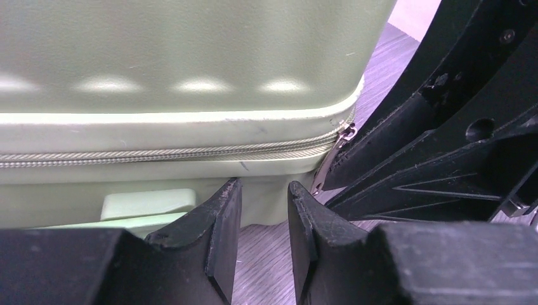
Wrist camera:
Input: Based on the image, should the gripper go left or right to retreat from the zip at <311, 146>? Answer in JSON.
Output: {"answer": "left"}
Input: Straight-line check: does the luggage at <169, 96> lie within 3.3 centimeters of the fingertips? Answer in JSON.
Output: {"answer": false}
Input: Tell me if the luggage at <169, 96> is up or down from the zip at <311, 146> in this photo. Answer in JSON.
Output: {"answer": "up"}
